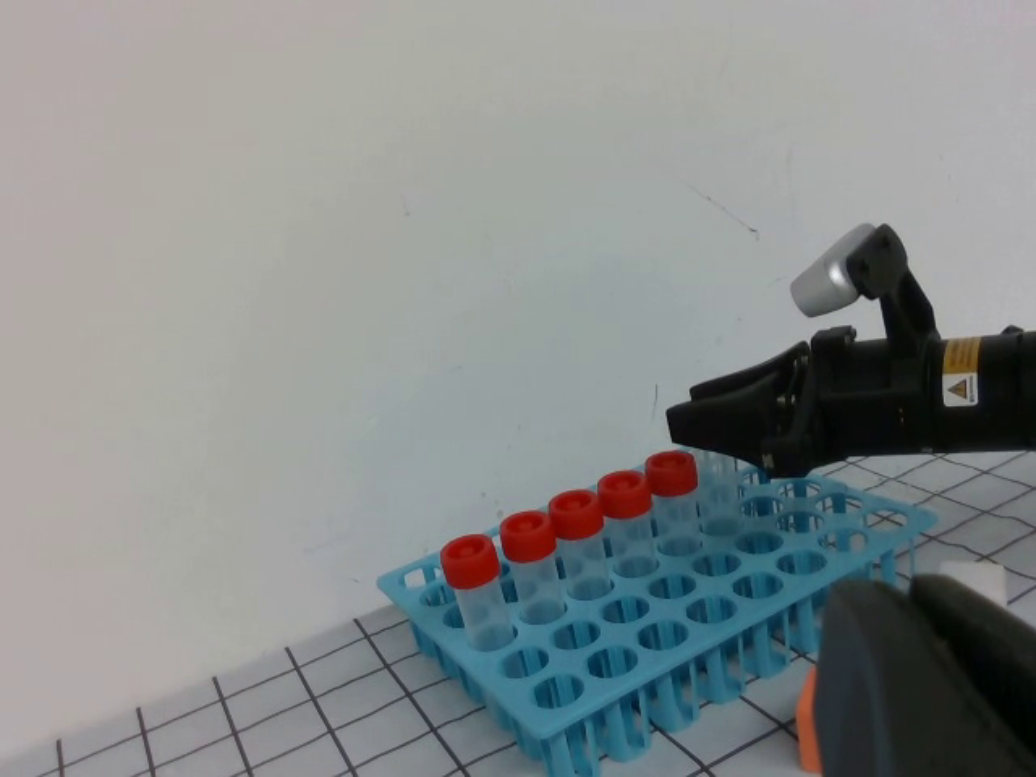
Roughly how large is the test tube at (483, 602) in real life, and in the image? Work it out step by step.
Actual span ≈ 6.4 cm
Endpoints: (461, 536), (498, 647)
Apparent span = sqrt((498 - 461)^2 + (647 - 536)^2) = 117 px
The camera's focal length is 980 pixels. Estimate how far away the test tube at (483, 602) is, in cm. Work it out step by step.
Distance = focal length * actual span / apparent span = 980 * 6.4 / 117 = 53.6 cm
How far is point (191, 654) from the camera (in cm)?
64.5
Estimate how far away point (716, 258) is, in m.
0.752
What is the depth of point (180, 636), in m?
0.639
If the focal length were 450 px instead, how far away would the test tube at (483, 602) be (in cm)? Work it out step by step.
Distance = focal length * actual span / apparent span = 450 * 6.4 / 117 = 24.6 cm
